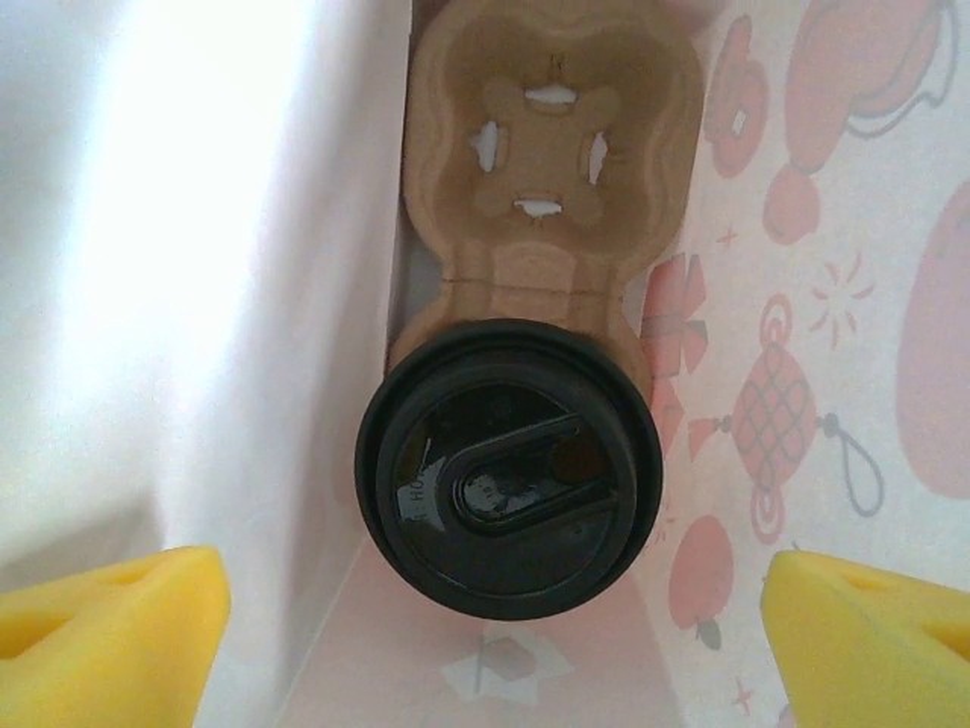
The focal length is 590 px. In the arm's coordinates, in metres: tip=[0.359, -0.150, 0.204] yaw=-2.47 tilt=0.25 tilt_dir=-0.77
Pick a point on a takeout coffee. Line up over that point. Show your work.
Takeout coffee: at (508, 464)
Going straight down, the gripper lands at: (502, 434)
Gap right in the image: about 0.001 m
Gap up in the image: about -0.008 m
Image right, in the arm's axes = (cos(yaw), sin(yaw)) = (cos(-2.47), sin(-2.47)) = (-0.783, -0.622)
Image up, in the arm's axes = (-sin(yaw), cos(yaw)) = (0.622, -0.783)
Move = gap right * image right + gap up * image up = 0.001 * (-0.783, -0.622) + (-0.008) * (0.622, -0.783) = (-0.006, 0.006) m
Goal = tip + move = (0.359, -0.150) + (-0.006, 0.006) = (0.353, -0.144) m
Length of the move = sqrt((-0.006)^2 + 0.006^2) = 0.008 m
Already lined up (within 0.02 m)? 0.008 < 0.02, so yes
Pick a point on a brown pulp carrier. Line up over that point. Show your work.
Brown pulp carrier: at (544, 167)
Going straight down, the gripper lands at: (502, 434)
Gap right in the image: about 0.015 m
Gap up in the image: about 0.080 m
Image right, in the arm's axes = (cos(yaw), sin(yaw)) = (cos(-2.47), sin(-2.47)) = (-0.783, -0.622)
Image up, in the arm's axes = (-sin(yaw), cos(yaw)) = (0.622, -0.783)
Move = gap right * image right + gap up * image up = 0.015 * (-0.783, -0.622) + 0.080 * (0.622, -0.783) = (0.038, -0.072) m
Goal = tip + move = (0.359, -0.150) + (0.038, -0.072) = (0.397, -0.222) m
Length of the move = sqrt(0.038^2 + (-0.072)^2) = 0.081 m
Already lined up (within 0.02 m)? 0.081 >= 0.02, so no
